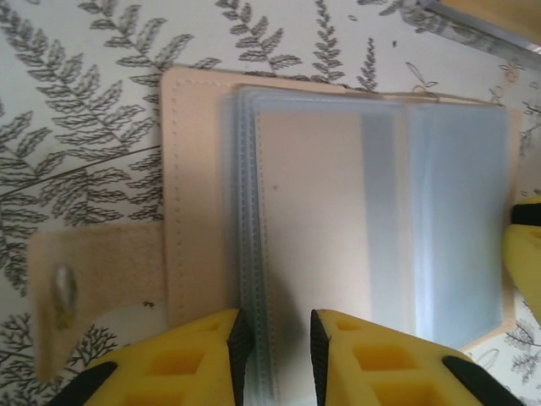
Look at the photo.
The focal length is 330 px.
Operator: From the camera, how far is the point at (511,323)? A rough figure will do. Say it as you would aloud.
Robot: sixteen centimetres
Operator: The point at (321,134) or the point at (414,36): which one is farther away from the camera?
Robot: the point at (414,36)
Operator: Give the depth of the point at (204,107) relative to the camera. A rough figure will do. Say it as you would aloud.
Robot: nine centimetres
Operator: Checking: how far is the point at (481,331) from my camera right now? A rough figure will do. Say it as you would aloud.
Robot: fifteen centimetres
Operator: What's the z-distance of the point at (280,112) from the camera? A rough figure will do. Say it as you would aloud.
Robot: ten centimetres
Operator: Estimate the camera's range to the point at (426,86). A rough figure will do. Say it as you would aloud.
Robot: thirteen centimetres
